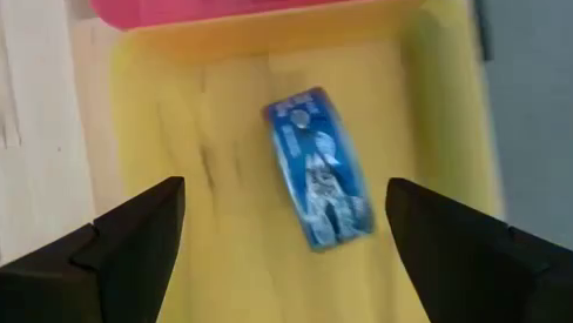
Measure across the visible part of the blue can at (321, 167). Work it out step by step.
Real size ≈ 4.1 cm
Endpoints: (285, 180), (353, 156)
Apparent size = √((353 - 285)² + (180 - 156)²) = 72 px
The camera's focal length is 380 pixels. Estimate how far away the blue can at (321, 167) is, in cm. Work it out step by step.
Depth = focal length · real size / apparent size = 380 · 4.1 / 72 = 21.6 cm
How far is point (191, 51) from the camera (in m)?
0.232
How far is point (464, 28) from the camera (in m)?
0.202
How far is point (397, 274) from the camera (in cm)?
26.2
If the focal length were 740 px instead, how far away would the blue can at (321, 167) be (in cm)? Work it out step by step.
Depth = focal length · real size / apparent size = 740 · 4.1 / 72 = 42.1 cm
